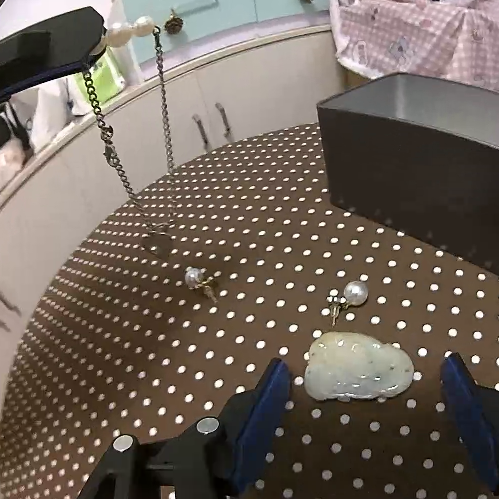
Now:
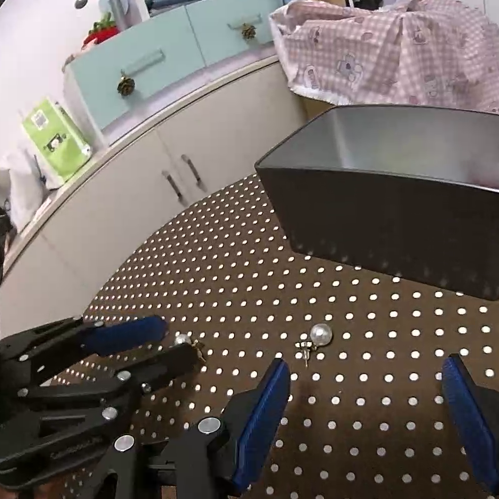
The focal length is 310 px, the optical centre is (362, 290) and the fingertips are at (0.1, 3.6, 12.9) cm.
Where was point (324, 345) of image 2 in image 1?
[356, 305]
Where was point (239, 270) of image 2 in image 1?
[269, 214]
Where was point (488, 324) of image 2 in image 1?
out of view
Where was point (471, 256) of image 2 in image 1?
out of view
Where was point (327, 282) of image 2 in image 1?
[366, 242]
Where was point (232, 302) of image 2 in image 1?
[257, 244]
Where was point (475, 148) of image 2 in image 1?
out of view
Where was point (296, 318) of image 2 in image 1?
[328, 272]
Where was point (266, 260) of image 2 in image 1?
[301, 209]
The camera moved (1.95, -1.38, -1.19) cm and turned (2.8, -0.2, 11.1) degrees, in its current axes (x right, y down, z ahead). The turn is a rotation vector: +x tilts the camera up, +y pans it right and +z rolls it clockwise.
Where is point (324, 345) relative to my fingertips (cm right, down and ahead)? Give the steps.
Match in image 1: (356, 305)
Lens distortion: small
With the camera's turn undone = (356, 305) rotated by (-2.8, 0.2, -11.1) degrees = (362, 321)
Disparity in x = 362 - 324 = 38 px
Pixels from centre = 362 - 362 = 0 px
Depth = (focal length * move right - pixels from centre * move ahead) / disparity = (310 * 1.95 - 0 * (-1.19)) / 38 = (604.5 - 0) / 38 = 604.5 / 38 = 15.9 cm
Right of the camera = (x - centre x) * depth / focal length = (324 - 362) * 15.9 / 310 = -1.9 cm
Down from the camera = (y - centre y) * depth / focal length = (345 - 290) * 15.9 / 310 = 2.8 cm
Offset = (right, down, depth) - fingertips = (-1.9, 2.8, 15.9) - (0.1, 3.6, 12.9) = (-2.0, -0.8, 3.0) cm
Is that point where the fingertips would close? no
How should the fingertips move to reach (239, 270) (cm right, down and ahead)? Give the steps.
Match in image 1: (269, 214)
Lens distortion: too large to triangulate
Depth ≈ 21.0 cm
Right of the camera ≈ -8.9 cm
Down from the camera ≈ -1.4 cm
Offset = (right, down, depth) - fingertips = (-8.9, -1.4, 21.0) - (0.1, 3.6, 12.9) = (-9.0, -5.0, 8.1) cm
Is that point where the fingertips would close? no
